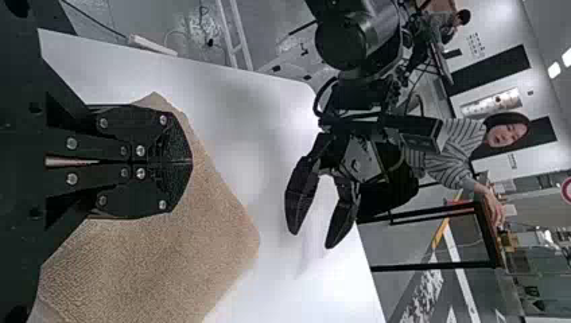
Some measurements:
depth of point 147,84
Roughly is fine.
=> about 0.33 m
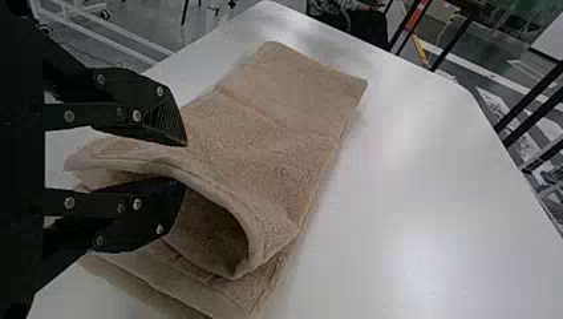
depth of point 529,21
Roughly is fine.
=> about 8.50 m
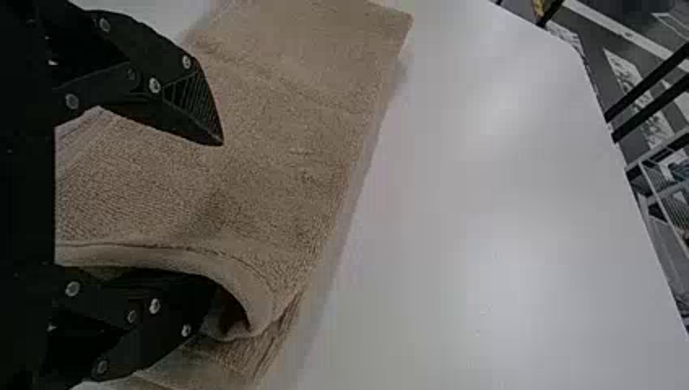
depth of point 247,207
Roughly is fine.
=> about 0.22 m
